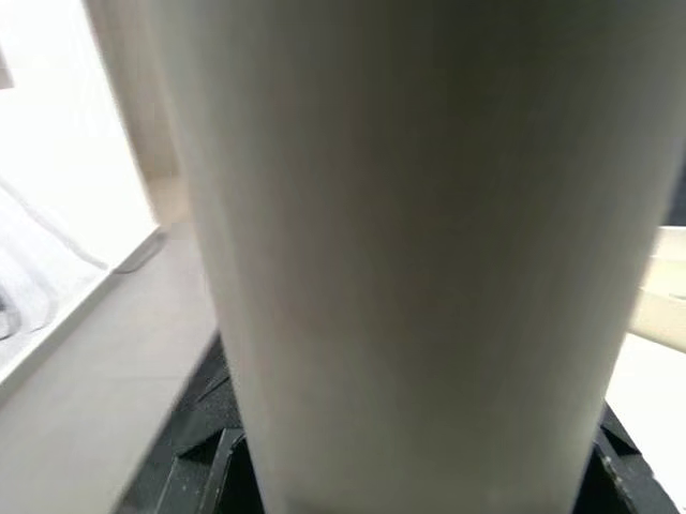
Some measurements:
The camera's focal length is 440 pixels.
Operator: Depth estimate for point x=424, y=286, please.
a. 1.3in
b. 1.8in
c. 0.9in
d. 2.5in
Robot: b.
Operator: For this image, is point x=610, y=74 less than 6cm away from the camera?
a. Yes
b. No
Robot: a.
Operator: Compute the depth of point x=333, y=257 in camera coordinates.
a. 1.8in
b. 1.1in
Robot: a.
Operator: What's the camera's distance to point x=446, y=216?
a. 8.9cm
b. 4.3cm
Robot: b.
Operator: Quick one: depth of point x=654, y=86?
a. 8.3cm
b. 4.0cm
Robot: b.
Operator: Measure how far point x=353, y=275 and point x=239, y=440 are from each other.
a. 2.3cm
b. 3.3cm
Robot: b.
